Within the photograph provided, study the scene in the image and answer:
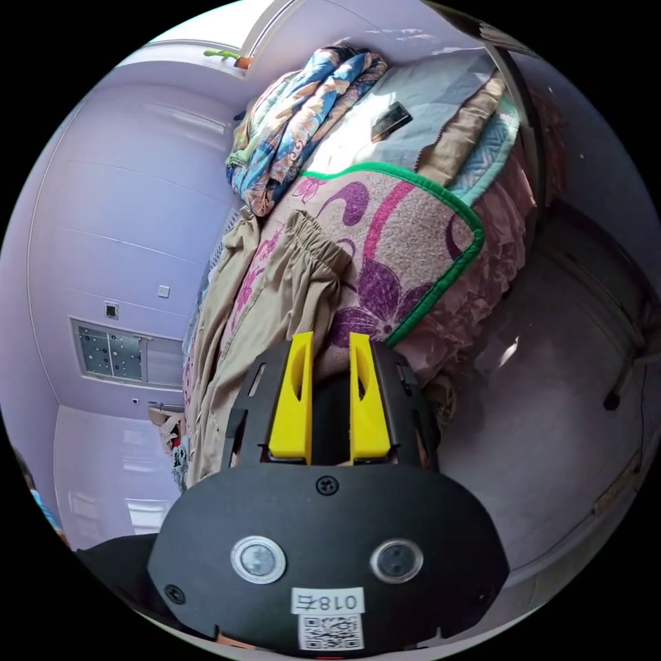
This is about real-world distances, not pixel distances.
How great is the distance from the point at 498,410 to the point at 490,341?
199 millimetres

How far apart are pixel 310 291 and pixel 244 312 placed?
0.256m

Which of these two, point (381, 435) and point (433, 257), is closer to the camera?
point (381, 435)

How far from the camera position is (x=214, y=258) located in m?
1.062

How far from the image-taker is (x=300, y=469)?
0.158ft

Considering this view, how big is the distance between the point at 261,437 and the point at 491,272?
1.318ft

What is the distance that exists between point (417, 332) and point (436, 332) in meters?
0.042

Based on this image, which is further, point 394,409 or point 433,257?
point 433,257

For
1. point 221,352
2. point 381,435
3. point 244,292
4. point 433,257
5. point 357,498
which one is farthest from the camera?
point 221,352

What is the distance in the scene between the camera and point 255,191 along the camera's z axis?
0.367 meters

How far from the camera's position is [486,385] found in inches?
17.37

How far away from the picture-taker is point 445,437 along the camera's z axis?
0.480m

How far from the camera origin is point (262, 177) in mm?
350

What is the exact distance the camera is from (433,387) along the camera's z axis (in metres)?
0.505

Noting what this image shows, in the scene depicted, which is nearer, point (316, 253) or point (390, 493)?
point (390, 493)

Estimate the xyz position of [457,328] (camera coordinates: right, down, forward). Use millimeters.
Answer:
(217, -14, 297)

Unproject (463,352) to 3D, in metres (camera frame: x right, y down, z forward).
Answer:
(0.384, 0.047, 0.493)

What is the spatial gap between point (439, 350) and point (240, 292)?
456 mm

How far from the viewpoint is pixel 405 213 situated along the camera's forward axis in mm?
165

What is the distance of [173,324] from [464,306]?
1973mm

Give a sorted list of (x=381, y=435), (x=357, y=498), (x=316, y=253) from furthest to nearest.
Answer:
(x=316, y=253) > (x=381, y=435) > (x=357, y=498)

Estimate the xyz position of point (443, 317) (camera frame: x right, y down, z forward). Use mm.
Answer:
(155, -27, 248)

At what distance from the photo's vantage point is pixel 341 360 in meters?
0.195
